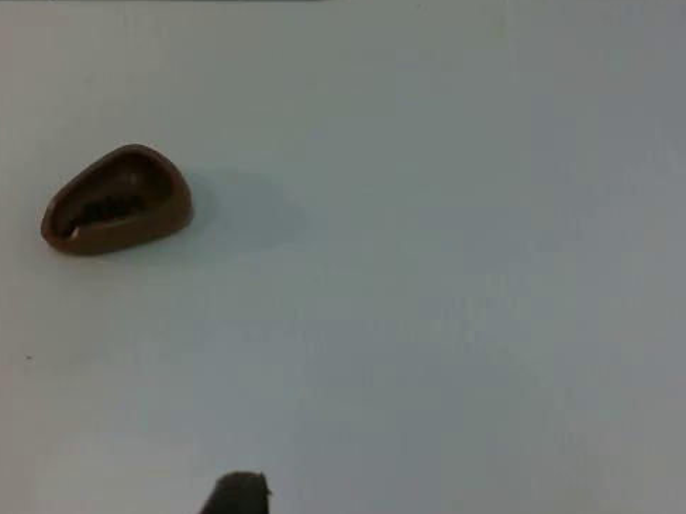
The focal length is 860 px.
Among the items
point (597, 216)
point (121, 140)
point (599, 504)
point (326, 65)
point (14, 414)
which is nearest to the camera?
point (599, 504)

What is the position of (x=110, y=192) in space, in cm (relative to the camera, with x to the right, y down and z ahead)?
(-14.6, -4.1, 53.7)

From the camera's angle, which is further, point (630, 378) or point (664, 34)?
point (664, 34)

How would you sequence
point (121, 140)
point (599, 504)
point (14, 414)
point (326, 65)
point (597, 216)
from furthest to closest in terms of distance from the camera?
point (326, 65), point (121, 140), point (597, 216), point (14, 414), point (599, 504)

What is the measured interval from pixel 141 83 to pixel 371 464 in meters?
0.369

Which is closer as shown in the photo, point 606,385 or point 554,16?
point 606,385

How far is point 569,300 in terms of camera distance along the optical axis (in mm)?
502

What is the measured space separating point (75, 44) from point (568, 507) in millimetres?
520

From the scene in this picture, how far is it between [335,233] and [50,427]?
0.208m

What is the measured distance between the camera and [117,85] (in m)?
0.658

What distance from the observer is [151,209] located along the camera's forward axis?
527 millimetres

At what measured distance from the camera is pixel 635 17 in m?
0.697

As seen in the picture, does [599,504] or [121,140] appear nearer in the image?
[599,504]

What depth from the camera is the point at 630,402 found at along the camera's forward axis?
453mm

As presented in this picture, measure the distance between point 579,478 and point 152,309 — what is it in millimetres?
255

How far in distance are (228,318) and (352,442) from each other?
11.1 cm

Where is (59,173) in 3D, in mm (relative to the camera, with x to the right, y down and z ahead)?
(-195, -57, 590)

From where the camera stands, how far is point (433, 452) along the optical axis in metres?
0.435

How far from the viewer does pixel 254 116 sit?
0.628m

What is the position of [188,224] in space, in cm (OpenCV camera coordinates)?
(-10.0, -2.1, 55.2)

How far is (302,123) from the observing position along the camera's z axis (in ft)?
2.038

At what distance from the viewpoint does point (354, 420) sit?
449 mm

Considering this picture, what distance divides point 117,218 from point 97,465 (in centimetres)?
16.1
